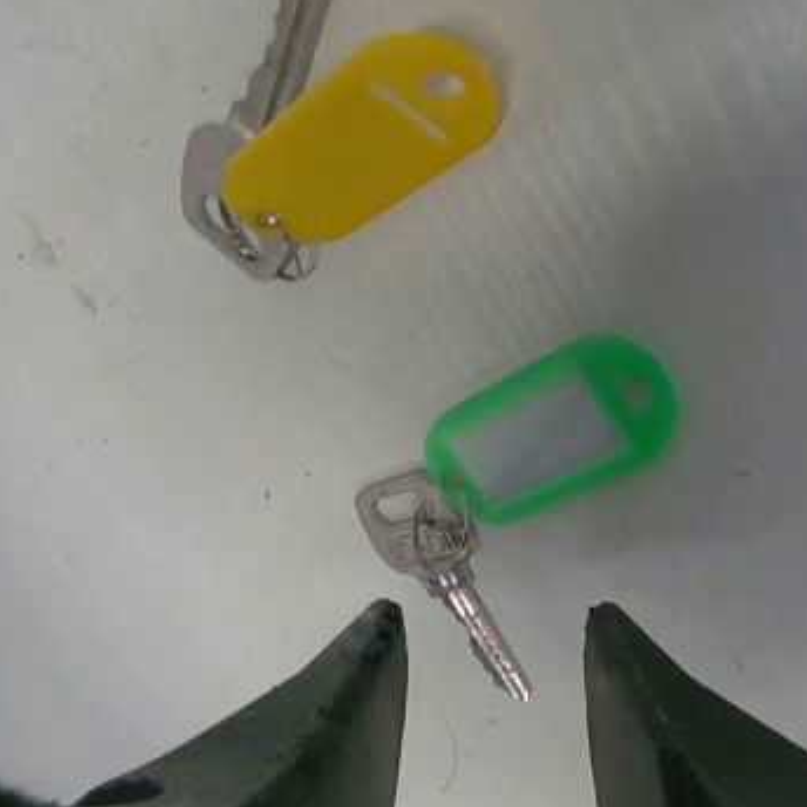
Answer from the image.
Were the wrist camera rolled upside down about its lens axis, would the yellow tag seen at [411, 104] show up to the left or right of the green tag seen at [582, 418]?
right
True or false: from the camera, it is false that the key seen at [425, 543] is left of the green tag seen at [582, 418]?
false
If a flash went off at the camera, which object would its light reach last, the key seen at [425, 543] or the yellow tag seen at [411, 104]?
the key
